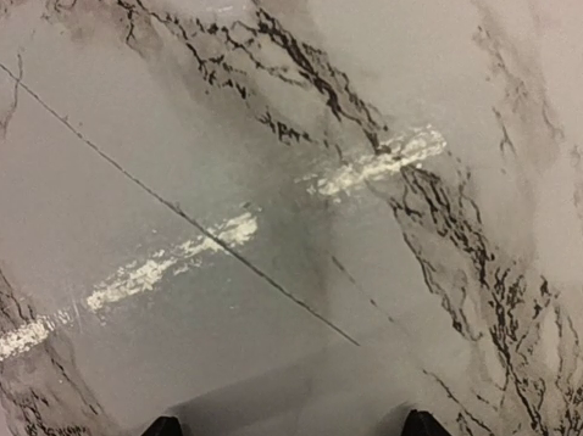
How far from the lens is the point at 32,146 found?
96mm

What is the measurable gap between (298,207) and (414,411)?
5.7 cm

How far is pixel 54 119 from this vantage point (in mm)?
96

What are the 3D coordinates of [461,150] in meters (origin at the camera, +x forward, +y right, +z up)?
(0.096, 0.041, 0.017)

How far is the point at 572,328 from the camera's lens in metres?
0.095

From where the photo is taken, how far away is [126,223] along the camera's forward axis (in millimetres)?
95

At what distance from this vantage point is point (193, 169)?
96 mm

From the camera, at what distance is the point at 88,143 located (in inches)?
3.78

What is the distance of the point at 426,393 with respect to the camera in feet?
0.310

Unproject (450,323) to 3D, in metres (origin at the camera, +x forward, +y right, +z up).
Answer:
(0.095, 0.039, -0.025)

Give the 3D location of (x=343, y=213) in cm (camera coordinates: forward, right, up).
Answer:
(9.5, 1.2, 0.1)

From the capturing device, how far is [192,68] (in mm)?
96

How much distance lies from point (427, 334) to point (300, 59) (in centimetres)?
7.3

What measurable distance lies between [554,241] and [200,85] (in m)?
0.098

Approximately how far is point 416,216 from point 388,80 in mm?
33

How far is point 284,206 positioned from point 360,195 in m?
0.017

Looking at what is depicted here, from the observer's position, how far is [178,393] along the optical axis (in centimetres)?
9.5

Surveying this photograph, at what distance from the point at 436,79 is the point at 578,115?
0.146 feet
